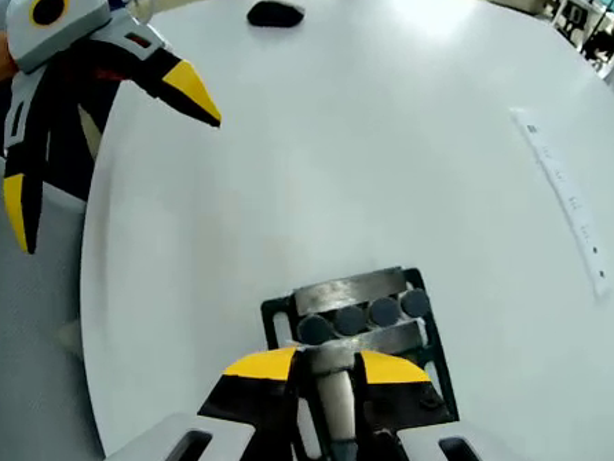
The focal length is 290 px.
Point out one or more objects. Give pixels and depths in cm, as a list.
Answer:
- grey rubber stopper (348, 319): 16.9 cm

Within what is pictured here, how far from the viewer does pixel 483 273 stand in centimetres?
24.4

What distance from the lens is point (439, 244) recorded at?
256mm

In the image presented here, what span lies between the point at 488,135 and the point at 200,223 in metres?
0.35

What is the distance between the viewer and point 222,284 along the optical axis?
0.795ft

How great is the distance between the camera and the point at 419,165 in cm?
28.9

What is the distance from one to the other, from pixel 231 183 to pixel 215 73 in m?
0.19

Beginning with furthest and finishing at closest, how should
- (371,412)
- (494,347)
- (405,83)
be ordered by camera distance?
(405,83) > (494,347) > (371,412)

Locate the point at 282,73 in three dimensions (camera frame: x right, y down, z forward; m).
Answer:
(-0.033, -0.205, 0.343)

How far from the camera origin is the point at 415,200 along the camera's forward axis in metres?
0.27

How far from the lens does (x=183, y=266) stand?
0.811 feet

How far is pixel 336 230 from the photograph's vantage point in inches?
10.28

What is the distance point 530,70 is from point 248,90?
21.09 inches

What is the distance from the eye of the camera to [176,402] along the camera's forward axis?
20.1cm

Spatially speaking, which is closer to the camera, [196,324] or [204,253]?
[196,324]

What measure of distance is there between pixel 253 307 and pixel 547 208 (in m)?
0.35

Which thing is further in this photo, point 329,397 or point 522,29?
point 522,29

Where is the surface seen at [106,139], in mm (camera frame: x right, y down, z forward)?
(-267, -115, 307)
